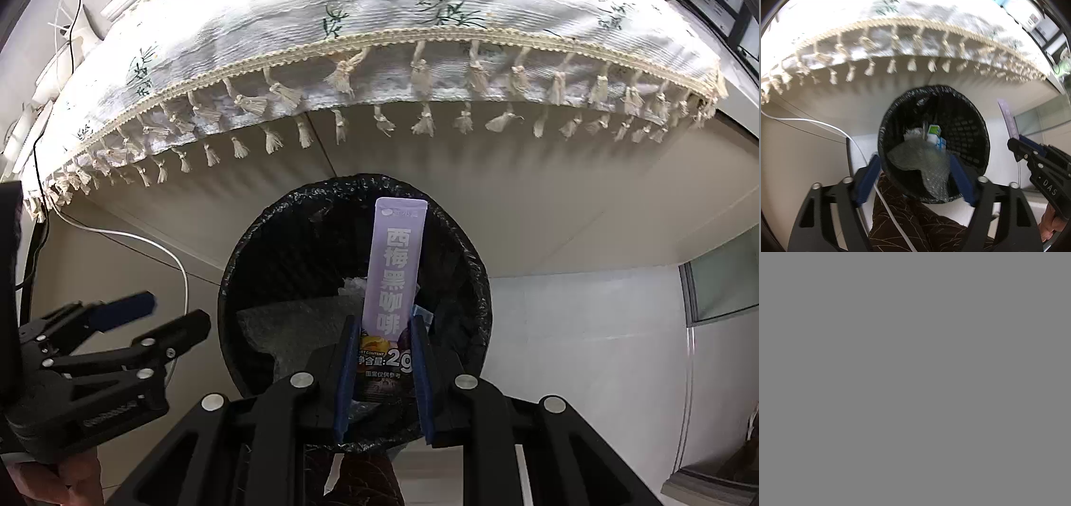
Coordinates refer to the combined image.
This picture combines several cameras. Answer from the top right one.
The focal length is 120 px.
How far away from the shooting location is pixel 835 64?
4.59 inches

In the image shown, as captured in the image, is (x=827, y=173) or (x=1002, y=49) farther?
(x=827, y=173)

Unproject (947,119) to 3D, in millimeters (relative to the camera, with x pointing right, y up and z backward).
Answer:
(109, 26, -393)

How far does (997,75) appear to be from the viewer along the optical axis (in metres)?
0.207

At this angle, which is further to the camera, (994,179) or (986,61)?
(994,179)

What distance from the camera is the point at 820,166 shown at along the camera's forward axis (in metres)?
0.373

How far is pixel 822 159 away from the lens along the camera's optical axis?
0.394 m

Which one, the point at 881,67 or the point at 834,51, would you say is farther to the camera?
the point at 881,67

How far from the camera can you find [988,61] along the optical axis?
161 millimetres

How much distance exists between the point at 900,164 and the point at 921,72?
0.200 meters

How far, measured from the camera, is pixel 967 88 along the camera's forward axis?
1.047 ft

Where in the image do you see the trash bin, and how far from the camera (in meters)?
[978,124], 0.300 meters

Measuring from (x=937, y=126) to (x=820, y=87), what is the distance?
39.6 centimetres

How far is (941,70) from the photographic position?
0.740 ft

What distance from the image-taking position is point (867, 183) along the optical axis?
0.257 feet

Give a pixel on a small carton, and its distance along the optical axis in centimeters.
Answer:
(936,136), 43.6 centimeters

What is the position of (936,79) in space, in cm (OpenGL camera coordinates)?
(5.0, 11.3, -26.1)

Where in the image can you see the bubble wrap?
[925,161]

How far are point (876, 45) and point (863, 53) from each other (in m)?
0.020

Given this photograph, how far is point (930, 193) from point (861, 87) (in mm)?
277
